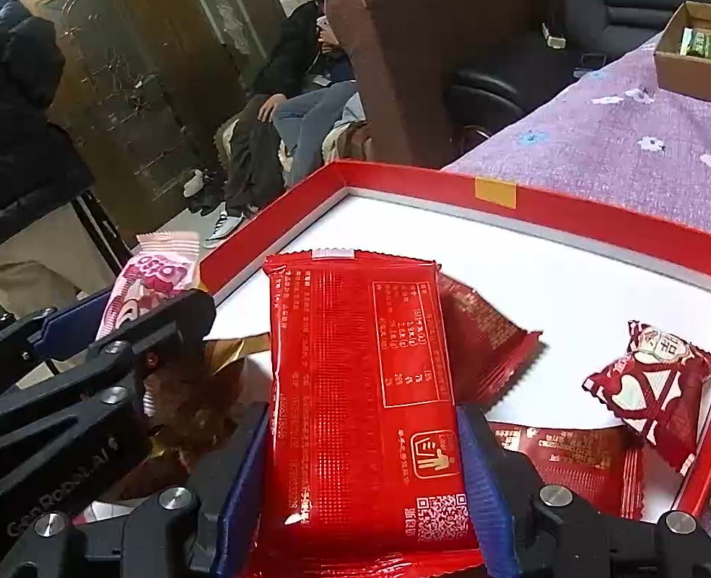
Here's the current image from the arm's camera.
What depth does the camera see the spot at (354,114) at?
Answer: Roughly 156.1 cm.
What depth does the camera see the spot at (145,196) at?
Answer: Roughly 266.7 cm.
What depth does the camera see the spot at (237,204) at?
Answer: Roughly 204.7 cm.
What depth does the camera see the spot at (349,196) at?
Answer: Roughly 30.6 cm.
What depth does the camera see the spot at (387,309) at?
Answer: Roughly 13.2 cm.
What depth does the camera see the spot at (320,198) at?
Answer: Roughly 29.6 cm.
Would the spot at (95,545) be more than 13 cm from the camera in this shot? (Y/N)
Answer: N
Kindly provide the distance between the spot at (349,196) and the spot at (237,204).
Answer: I get 185.9 cm.
